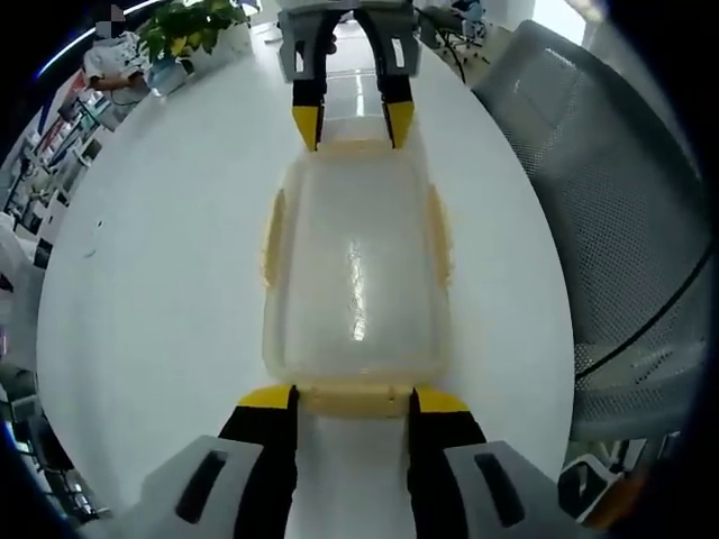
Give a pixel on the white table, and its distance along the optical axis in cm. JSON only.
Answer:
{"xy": [157, 281], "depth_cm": 15.8}

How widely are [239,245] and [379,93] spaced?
23.5cm

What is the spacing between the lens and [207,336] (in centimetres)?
14.0

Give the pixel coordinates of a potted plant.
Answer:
[191, 28]

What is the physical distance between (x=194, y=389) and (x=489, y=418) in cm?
19.9

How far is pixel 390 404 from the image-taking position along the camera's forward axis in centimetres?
11.5

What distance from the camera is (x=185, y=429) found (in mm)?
117

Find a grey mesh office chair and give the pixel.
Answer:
[607, 202]

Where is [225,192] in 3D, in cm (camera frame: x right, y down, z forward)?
(-11.7, -7.7, 18.1)

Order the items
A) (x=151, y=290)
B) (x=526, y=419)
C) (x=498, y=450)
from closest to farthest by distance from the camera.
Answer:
(x=498, y=450), (x=526, y=419), (x=151, y=290)

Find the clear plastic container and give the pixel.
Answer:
(357, 270)

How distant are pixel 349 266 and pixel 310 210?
0.052m

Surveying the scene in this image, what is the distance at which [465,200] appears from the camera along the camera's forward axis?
0.161 meters

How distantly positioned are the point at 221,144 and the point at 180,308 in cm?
19.0

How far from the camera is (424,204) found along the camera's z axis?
0.527 feet

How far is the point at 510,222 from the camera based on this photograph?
0.153 m

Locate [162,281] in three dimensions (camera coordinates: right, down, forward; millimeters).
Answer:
(-170, 3, 158)

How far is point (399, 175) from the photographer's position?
6.72 inches

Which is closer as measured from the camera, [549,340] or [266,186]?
[549,340]

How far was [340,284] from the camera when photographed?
14.5 cm

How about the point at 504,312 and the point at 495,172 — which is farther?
the point at 495,172
